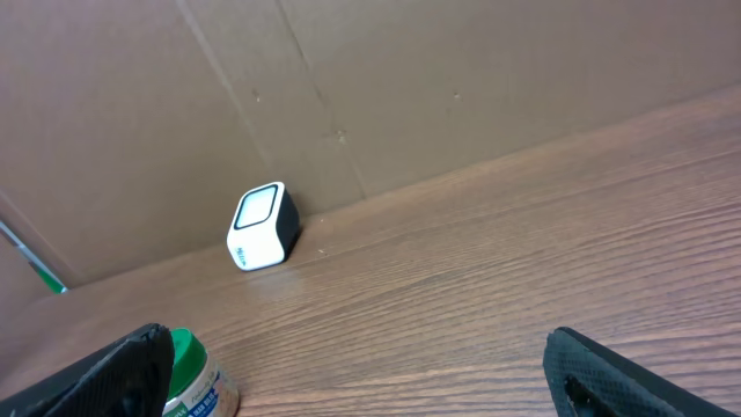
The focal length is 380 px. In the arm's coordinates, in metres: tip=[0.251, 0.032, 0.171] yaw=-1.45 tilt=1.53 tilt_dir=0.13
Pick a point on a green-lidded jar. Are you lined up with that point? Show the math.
Green-lidded jar: pixel (204, 394)
Going straight down, the gripper lands: below the image
Gap right in the image ≈ -0.204 m
Gap up in the image ≈ 0.138 m
Image right, in the arm's axes = (cos(yaw), sin(yaw)) = (cos(-1.45), sin(-1.45)) = (0.121, -0.993)
Image up, in the arm's axes = (-sin(yaw), cos(yaw)) = (0.993, 0.121)
Move = gap right × image right + gap up × image up = -0.204 × (0.121, -0.993) + 0.138 × (0.993, 0.121) = (0.112, 0.219) m
New position = tip + move = (0.251, 0.032) + (0.112, 0.219) = (0.363, 0.251) m
Distance to move = √(0.112² + 0.219²) = 0.246 m
Lined up (within 0.02 m)? 0.246 ≥ 0.02, so no
